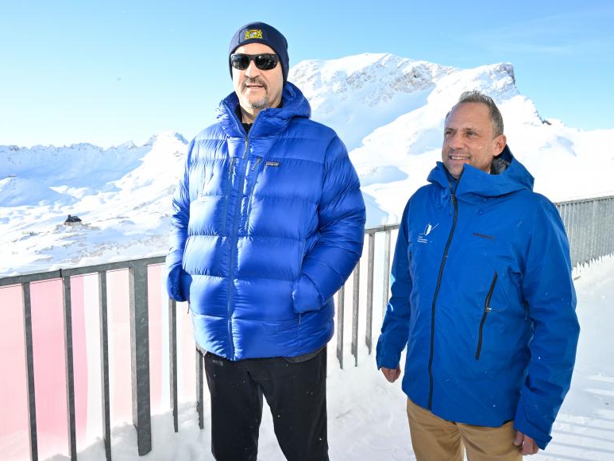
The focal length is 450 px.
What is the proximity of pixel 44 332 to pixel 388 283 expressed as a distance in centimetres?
271

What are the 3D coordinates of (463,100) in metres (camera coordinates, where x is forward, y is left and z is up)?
(1.68, -0.59, 0.49)

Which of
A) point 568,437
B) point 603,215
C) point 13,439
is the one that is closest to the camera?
point 13,439

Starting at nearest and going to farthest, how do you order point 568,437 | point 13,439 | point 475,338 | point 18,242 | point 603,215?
1. point 475,338
2. point 13,439
3. point 568,437
4. point 603,215
5. point 18,242

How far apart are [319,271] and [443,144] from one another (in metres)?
0.71

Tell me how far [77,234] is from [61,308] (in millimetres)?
55625

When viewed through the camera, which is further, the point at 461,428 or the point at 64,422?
the point at 64,422

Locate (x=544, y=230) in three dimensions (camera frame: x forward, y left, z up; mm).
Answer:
(1455, -781, 1)

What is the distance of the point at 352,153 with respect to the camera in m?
75.4

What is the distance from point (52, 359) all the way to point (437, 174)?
6.93 feet

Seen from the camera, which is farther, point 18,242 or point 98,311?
point 18,242

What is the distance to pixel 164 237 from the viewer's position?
47322 millimetres

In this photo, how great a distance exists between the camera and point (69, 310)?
89.5 inches

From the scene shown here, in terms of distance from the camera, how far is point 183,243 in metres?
2.02

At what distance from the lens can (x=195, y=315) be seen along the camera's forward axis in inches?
74.2

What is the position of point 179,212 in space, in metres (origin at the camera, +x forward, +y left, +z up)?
(2.09, 0.59, 0.08)

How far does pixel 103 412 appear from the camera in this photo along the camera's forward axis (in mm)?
2461

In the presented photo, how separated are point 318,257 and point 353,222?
0.21 m

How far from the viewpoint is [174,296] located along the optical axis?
78.0 inches

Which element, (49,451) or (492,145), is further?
(49,451)

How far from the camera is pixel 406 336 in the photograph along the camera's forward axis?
1973 millimetres

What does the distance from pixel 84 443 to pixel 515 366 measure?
2275 mm

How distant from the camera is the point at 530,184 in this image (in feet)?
5.19
